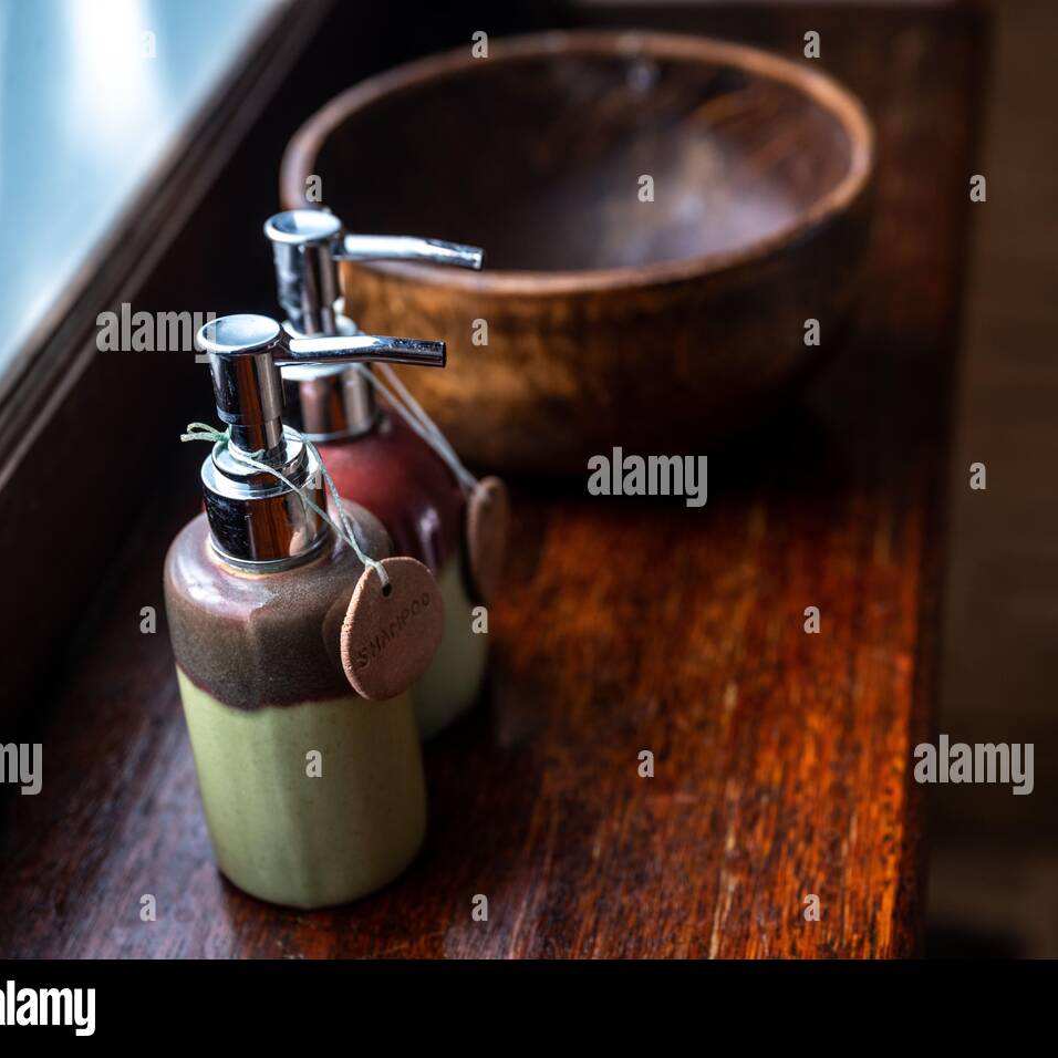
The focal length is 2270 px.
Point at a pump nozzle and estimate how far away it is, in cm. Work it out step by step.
Pixel: (262, 435)
Opposite edges: (236, 561), (302, 340)
Apparent span = √((302 - 236)² + (561 - 340)²) = 231 px
Physical span ≈ 6.4 cm
Distance from the camera = focal length × physical span / apparent span = 2270 × 6.4 / 231 = 62.9 cm
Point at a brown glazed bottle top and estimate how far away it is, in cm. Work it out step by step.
Pixel: (263, 619)
Opposite edges: (174, 636), (390, 550)
Apparent span = √((390 - 174)² + (636 - 550)²) = 232 px
Physical span ≈ 6.5 cm
Distance from the camera = focal length × physical span / apparent span = 2270 × 6.5 / 232 = 63.6 cm
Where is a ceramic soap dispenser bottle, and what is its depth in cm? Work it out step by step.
Pixel: (286, 644)
Opposite edges: (255, 315), (311, 903)
Apparent span = √((311 - 255)² + (903 - 315)²) = 591 px
Physical span ≈ 16.7 cm
Distance from the camera = focal length × physical span / apparent span = 2270 × 16.7 / 591 = 64.1 cm
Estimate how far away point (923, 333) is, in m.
0.949
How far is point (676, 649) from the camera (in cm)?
78.6
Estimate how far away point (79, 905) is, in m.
0.688
